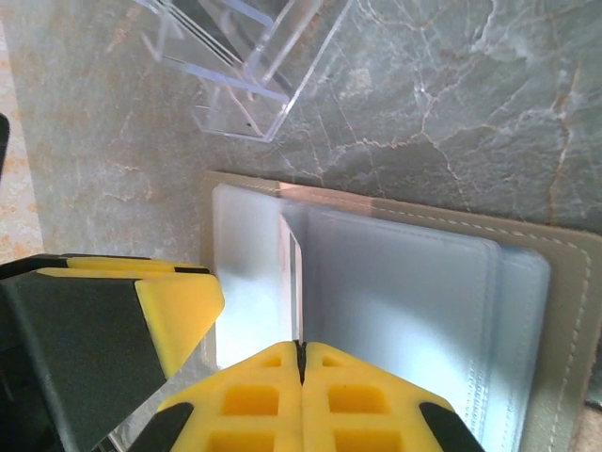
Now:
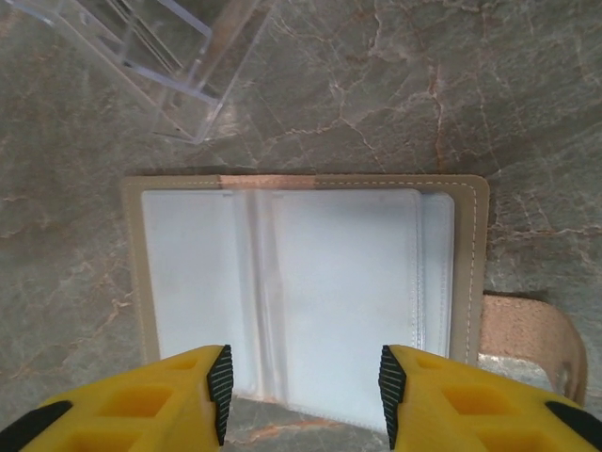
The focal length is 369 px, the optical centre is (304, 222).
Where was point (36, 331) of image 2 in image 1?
hidden
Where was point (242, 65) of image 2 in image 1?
[319, 57]
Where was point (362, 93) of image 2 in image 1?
[455, 103]
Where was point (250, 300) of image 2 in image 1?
[295, 322]
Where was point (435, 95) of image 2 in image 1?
[562, 115]
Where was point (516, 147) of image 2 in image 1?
out of view
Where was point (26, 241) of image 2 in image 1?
[136, 207]
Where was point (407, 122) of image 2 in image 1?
[512, 150]
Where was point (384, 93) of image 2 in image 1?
[484, 106]
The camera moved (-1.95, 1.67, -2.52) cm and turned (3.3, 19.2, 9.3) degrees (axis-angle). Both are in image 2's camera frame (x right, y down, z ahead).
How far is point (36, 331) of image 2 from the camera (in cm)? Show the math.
In image 1: hidden, so can't triangulate
Depth ≈ 24.6 cm
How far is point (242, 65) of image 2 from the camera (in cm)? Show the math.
In image 1: (319, 57)
Lens distortion: small
With the camera's turn undone = (319, 57) rotated by (-3.3, -19.2, -9.3) degrees = (167, 84)
Parallax in x = 167 − 242 = -75 px
Pixels from centre = 167 − 304 = -137 px
Depth = (focal length × move right − pixels from centre × move ahead) ÷ parallax = (369 × (-1.95) − (-137) × (-2.52)) ÷ (-75) = (-719.55 − 345.24) ÷ (-75) = -1064.79 ÷ (-75) = 14.2 cm
